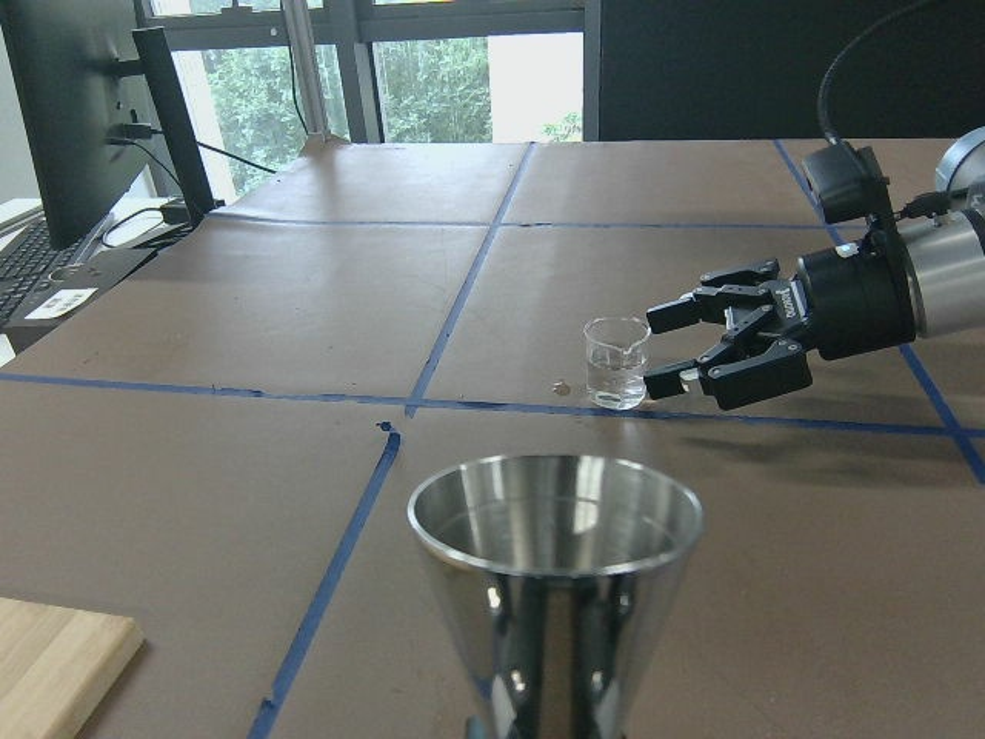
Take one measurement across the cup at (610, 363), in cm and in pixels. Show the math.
Real size ≈ 4.2 cm
Opposite edges: (587, 363), (644, 363)
Size in pixels = 644 - 587 = 57 px
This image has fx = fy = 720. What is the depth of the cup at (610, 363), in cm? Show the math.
Depth = focal length · real size / size in pixels = 720 · 4.2 / 57 = 53.1 cm
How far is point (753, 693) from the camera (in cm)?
34.5
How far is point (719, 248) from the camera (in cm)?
80.5
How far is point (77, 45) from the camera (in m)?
0.844
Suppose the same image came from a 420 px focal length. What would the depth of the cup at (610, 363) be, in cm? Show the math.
Depth = focal length · real size / size in pixels = 420 · 4.2 / 57 = 30.9 cm
